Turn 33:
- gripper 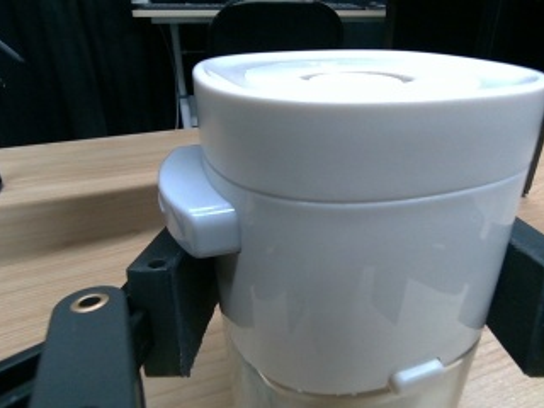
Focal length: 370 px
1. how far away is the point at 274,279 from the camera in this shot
6.7 centimetres.
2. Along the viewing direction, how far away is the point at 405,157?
5.3 centimetres.
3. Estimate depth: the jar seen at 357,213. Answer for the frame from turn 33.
5.6 centimetres.
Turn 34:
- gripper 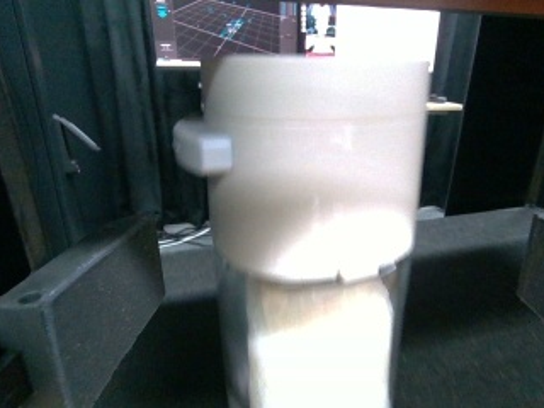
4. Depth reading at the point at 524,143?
112.9 centimetres.
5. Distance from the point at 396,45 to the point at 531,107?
75.6 centimetres.
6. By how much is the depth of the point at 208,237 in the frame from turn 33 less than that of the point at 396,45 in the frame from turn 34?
159.9 centimetres.
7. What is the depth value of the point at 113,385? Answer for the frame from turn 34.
35.6 centimetres.
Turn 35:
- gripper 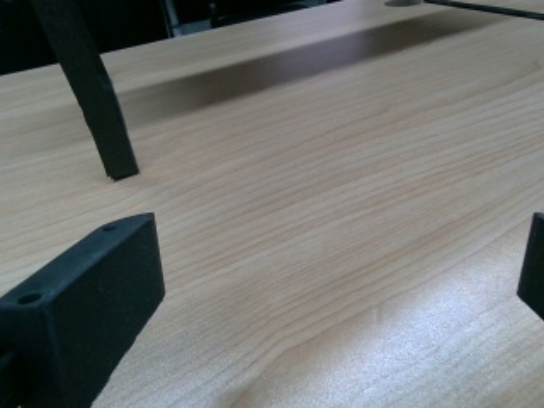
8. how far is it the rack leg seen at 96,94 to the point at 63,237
9.2 centimetres.
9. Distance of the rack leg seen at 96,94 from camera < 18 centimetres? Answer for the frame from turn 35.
No.
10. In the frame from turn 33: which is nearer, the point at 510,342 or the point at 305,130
The point at 305,130.
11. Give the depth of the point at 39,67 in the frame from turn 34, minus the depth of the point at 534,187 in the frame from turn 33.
84.4 centimetres.
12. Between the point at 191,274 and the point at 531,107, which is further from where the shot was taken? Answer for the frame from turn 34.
The point at 531,107.
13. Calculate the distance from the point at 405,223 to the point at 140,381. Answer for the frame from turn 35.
15.4 centimetres.
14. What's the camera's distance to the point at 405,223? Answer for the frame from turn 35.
20.6 centimetres.
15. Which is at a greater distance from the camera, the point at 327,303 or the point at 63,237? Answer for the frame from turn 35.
The point at 63,237.
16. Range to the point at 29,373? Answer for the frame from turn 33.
6.7 centimetres.
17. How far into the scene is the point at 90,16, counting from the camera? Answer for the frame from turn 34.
161.4 centimetres.
